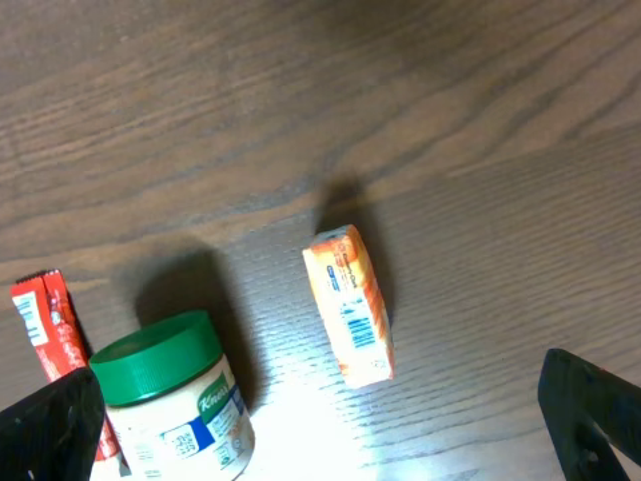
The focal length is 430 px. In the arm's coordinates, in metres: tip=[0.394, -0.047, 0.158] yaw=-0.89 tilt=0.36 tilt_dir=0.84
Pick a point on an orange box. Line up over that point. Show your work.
Orange box: pixel (338, 266)
Spot straight below the gripper: (325, 294)
Gap right in the image ~ 0.006 m
Gap up in the image ~ 0.013 m
Image right, in the arm's axes = (cos(yaw), sin(yaw)) = (cos(-0.89), sin(-0.89)) = (0.629, -0.777)
Image up, in the arm's axes = (-sin(yaw), cos(yaw)) = (0.777, 0.629)
Move = gap right * image right + gap up * image up = 0.006 * (0.629, -0.777) + 0.013 * (0.777, 0.629) = (0.014, 0.004) m
Target = tip + move = (0.394, -0.047) + (0.014, 0.004) = (0.408, -0.043) m
Length of the move = sqrt(0.014**2 + 0.004**2) = 0.015 m
Lined up already (within 0.02 m)? 0.015 < 0.02, so yes
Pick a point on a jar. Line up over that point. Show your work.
Jar: pixel (175, 408)
Spot straight below the gripper: (325, 294)
Gap right in the image ~ -0.072 m
Gap up in the image ~ -0.055 m
Image right, in the arm's axes = (cos(yaw), sin(yaw)) = (cos(-0.89), sin(-0.89)) = (0.629, -0.777)
Image up, in the arm's axes = (-sin(yaw), cos(yaw)) = (0.777, 0.629)
Move = gap right * image right + gap up * image up = -0.072 * (0.629, -0.777) + (-0.055) * (0.777, 0.629) = (-0.088, 0.021) m
Target = tip + move = (0.394, -0.047) + (-0.088, 0.021) = (0.306, -0.026) m
Length of the move = sqrt((-0.088)**2 + 0.021**2) = 0.090 m
Lined up already (within 0.02 m)? 0.090 >= 0.02, so no
